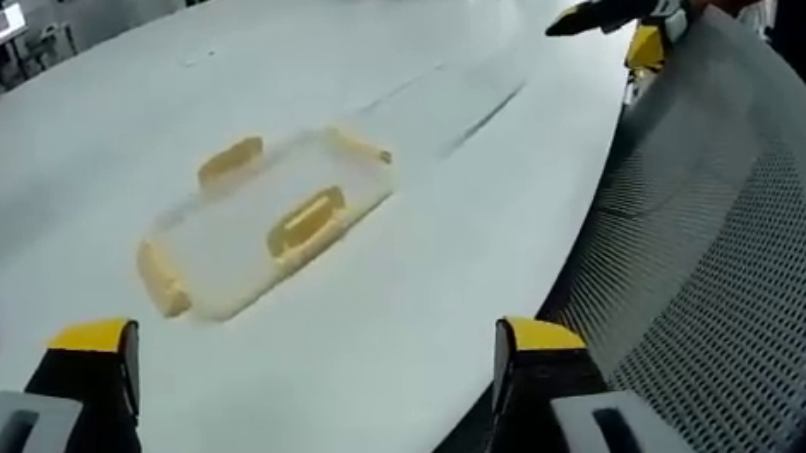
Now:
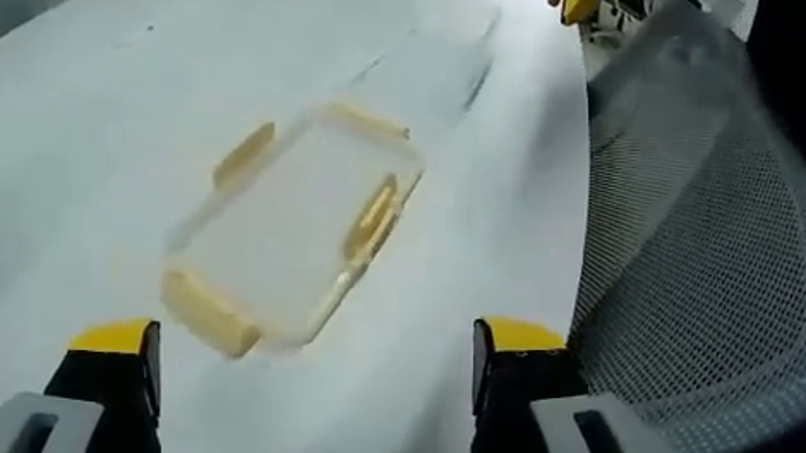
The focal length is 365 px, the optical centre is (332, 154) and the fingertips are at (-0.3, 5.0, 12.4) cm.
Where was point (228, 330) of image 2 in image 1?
[165, 291]
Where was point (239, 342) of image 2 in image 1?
[170, 303]
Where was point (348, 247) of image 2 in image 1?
[274, 244]
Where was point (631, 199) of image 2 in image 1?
[634, 236]
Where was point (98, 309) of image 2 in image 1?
[91, 275]
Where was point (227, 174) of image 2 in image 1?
[210, 176]
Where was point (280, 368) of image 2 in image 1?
[202, 333]
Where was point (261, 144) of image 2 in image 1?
[248, 156]
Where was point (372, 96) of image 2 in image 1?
[373, 124]
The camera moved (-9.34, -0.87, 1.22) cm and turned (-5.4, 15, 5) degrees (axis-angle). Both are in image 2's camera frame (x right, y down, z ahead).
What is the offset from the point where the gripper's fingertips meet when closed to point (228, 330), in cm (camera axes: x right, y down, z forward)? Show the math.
Match in image 1: (165, 291)
Lens distortion: too large to triangulate
Estimated depth ≈ 16.2 cm
Right of the camera ≈ -5.2 cm
Down from the camera ≈ 8.8 cm
Offset = (right, down, depth) - fingertips = (-5.2, 8.8, 16.2) - (-0.3, 5.0, 12.4) = (-4.9, 3.8, 3.8) cm
Between the fingers? no
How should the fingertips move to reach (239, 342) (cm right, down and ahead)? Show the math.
Match in image 1: (170, 303)
Lens distortion: too large to triangulate
Estimated depth ≈ 15.9 cm
Right of the camera ≈ -4.6 cm
Down from the camera ≈ 9.3 cm
Offset = (right, down, depth) - fingertips = (-4.6, 9.3, 15.9) - (-0.3, 5.0, 12.4) = (-4.3, 4.3, 3.5) cm
Between the fingers? no
